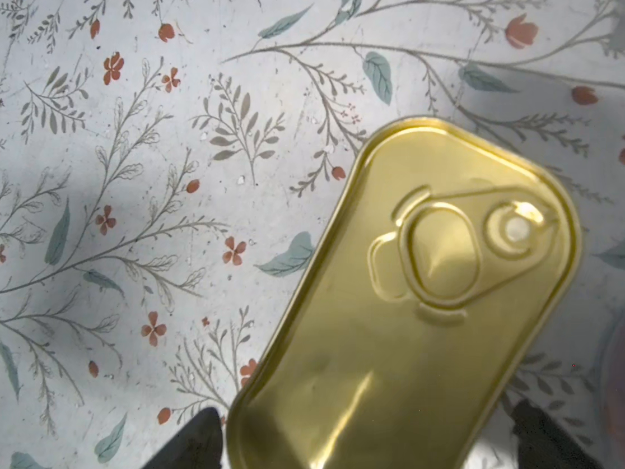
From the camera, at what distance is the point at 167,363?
0.187 meters

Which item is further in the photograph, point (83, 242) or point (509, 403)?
point (83, 242)

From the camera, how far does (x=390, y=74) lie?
5.71 inches

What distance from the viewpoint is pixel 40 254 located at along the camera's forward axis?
0.780 feet

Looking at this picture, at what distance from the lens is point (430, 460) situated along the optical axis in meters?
0.083

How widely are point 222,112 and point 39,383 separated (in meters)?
0.165

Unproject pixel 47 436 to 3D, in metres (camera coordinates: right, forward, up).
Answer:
(-0.129, 0.220, -0.094)

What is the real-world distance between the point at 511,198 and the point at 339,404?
0.202 ft

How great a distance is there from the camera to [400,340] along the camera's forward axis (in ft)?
0.291

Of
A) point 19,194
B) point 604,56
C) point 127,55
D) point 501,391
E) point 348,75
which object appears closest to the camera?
point 501,391

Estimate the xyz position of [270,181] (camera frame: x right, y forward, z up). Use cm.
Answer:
(-1.7, 16.9, 2.2)

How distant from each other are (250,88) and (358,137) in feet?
0.198

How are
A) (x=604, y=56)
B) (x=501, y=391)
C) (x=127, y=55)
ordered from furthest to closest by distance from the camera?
(x=127, y=55) > (x=604, y=56) > (x=501, y=391)

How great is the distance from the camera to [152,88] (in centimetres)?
20.8

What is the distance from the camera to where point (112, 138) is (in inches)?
8.61

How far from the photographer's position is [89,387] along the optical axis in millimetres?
209

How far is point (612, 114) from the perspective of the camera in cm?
10.7

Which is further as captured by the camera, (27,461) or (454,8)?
(27,461)

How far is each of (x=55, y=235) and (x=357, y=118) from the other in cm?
18.2

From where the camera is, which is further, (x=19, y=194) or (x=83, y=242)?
(x=19, y=194)

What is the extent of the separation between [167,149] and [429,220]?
6.01 inches

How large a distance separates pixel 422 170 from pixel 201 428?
74 mm

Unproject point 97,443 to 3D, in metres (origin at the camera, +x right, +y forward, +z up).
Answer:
(-0.098, 0.203, -0.092)
